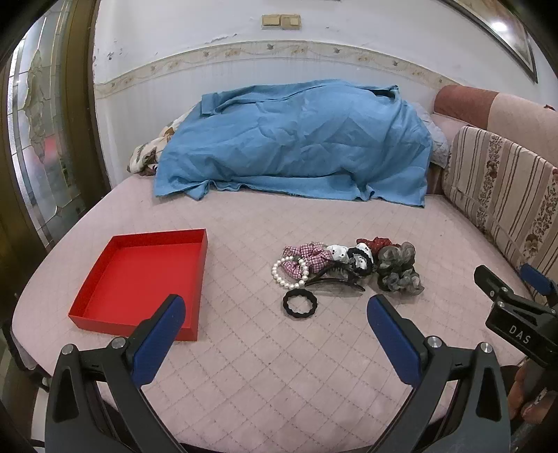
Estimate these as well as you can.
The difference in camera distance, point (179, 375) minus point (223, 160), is -0.42 metres.
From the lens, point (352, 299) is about 0.33 metres away.
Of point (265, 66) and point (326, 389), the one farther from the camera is point (265, 66).
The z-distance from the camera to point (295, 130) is 0.61 metres.
